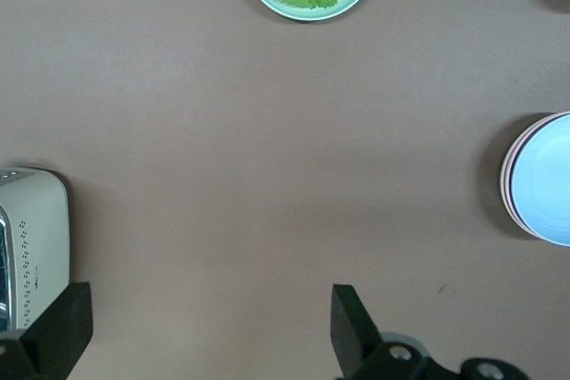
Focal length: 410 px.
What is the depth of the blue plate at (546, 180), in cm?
60.4
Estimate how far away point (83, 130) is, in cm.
63.6
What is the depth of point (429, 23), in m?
0.602
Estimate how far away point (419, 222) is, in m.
0.639
